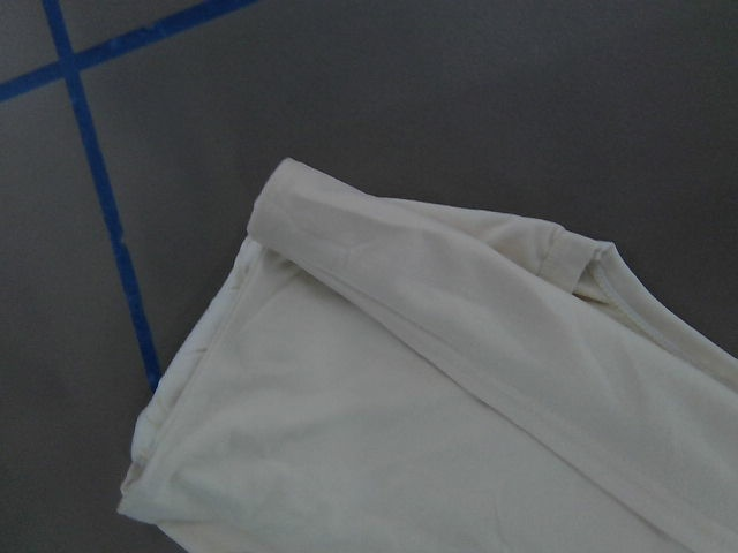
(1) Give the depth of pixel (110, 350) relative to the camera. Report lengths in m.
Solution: 0.318m
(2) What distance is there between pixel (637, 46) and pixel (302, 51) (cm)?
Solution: 16.3cm
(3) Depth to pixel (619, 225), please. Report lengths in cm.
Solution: 25.8cm
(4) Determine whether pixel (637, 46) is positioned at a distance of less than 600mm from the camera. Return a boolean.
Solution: True
